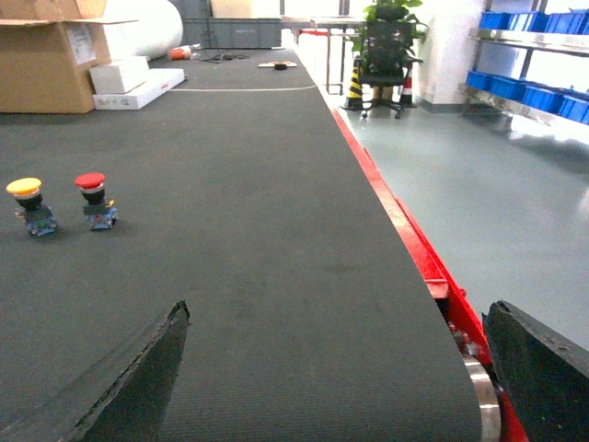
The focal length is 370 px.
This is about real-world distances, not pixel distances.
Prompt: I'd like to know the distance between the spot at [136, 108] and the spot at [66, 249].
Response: 812 mm

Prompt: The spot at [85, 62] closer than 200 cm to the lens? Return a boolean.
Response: true

